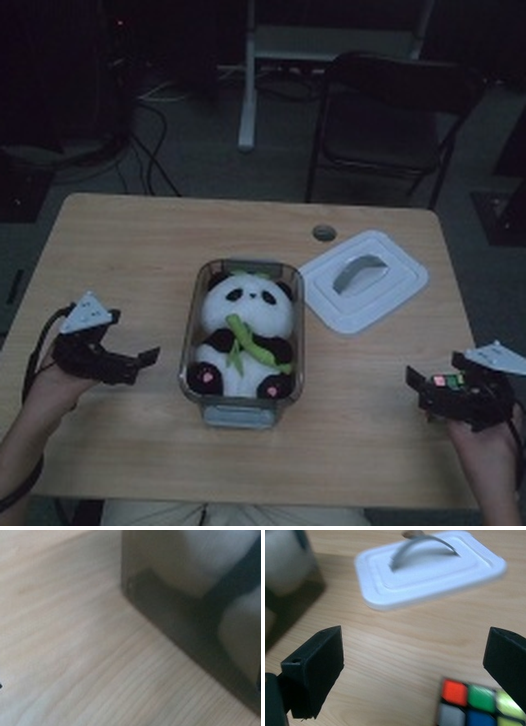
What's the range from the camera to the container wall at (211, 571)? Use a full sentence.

The camera is separated from the container wall at (211, 571) by 168 millimeters.

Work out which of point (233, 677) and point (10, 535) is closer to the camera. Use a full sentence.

Looking at point (233, 677) and point (10, 535), the camera sits closer to point (233, 677).

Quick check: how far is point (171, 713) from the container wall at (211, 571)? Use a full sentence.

Taking depth into account, point (171, 713) and the container wall at (211, 571) are 98 millimeters apart.

